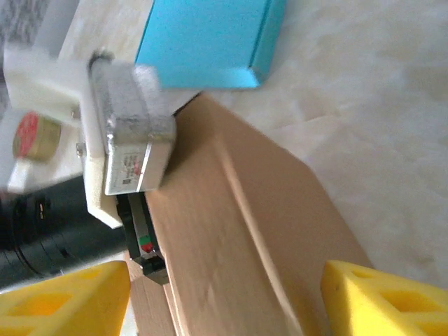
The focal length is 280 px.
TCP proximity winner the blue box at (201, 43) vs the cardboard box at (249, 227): cardboard box
